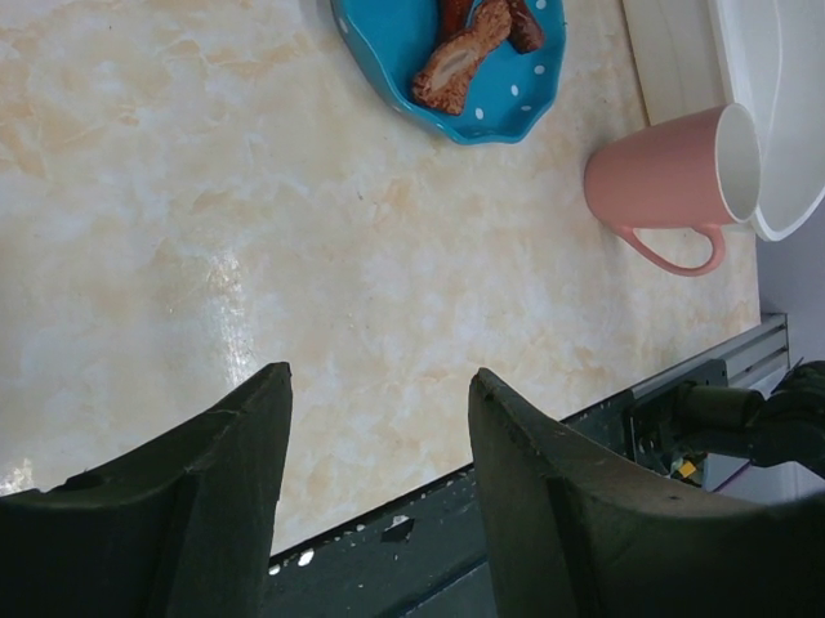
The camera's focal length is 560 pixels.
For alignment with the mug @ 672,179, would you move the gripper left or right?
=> Right
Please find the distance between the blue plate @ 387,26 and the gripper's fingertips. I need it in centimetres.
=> 24.4 cm
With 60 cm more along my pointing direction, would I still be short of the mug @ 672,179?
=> No
